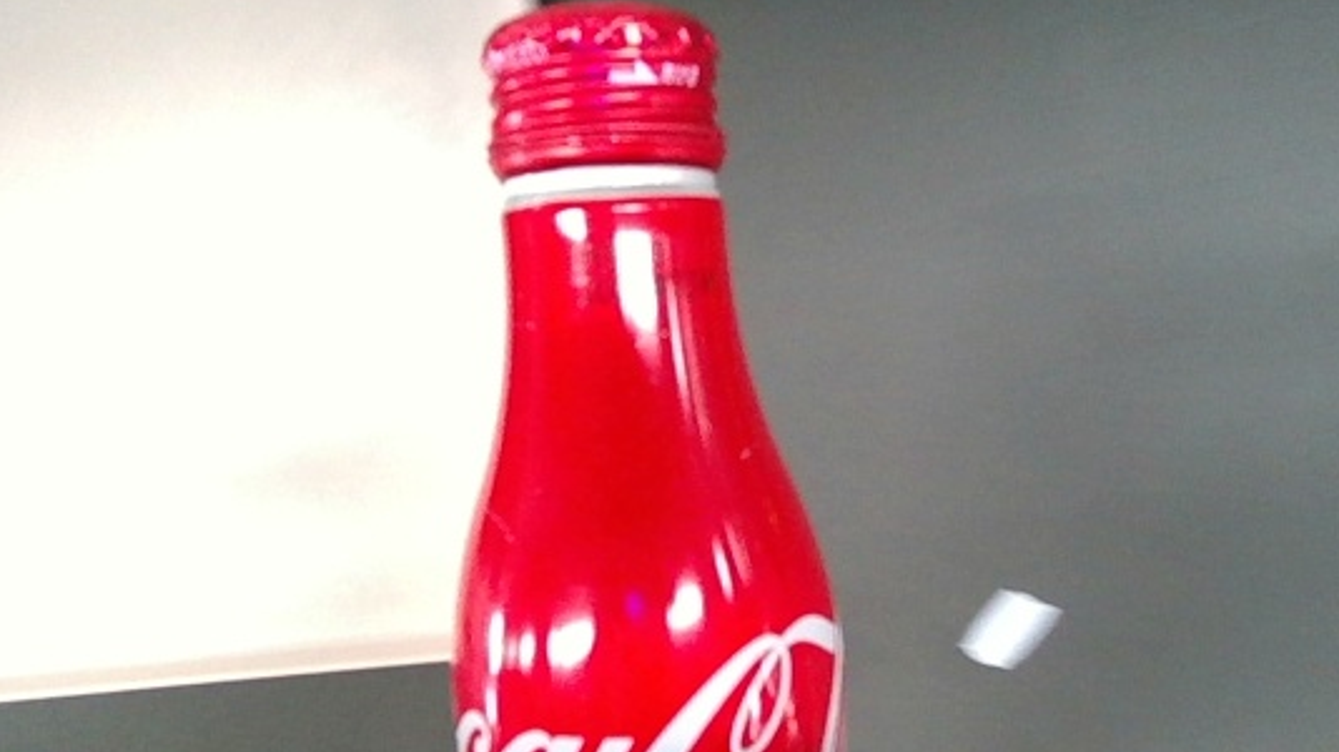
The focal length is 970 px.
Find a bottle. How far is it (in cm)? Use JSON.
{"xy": [653, 735], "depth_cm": 10.5}
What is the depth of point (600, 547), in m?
0.105
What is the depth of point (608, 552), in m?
0.105
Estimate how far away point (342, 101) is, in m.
0.303
